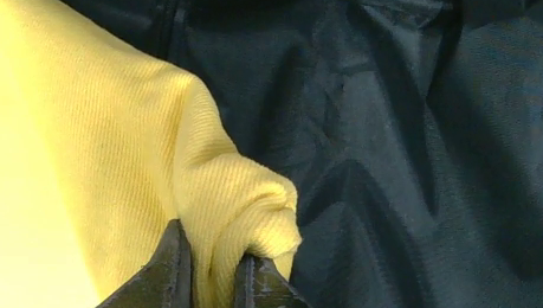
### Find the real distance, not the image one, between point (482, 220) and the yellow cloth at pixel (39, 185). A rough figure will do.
190 millimetres

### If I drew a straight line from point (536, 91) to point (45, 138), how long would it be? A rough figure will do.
187 millimetres

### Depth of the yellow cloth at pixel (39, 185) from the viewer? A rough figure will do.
196 millimetres

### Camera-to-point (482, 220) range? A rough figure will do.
233 millimetres

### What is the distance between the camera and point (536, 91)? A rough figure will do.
206 millimetres

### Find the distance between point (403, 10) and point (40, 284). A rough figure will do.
196 millimetres

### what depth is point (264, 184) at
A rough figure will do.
124 millimetres

